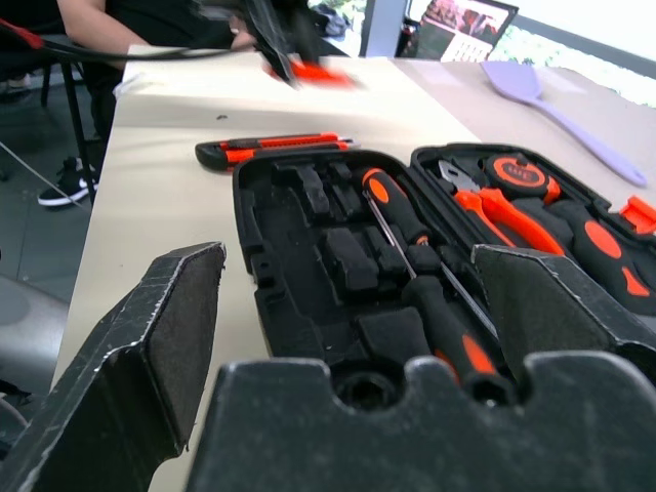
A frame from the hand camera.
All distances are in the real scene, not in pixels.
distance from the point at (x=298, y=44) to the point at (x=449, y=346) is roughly 235mm
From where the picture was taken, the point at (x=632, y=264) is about 266mm away.
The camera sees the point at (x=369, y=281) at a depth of 235mm.
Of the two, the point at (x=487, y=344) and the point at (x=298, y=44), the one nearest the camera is the point at (x=487, y=344).
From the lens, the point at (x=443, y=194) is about 303mm away.
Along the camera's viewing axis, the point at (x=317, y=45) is 302mm out.
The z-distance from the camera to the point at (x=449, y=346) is 201mm.
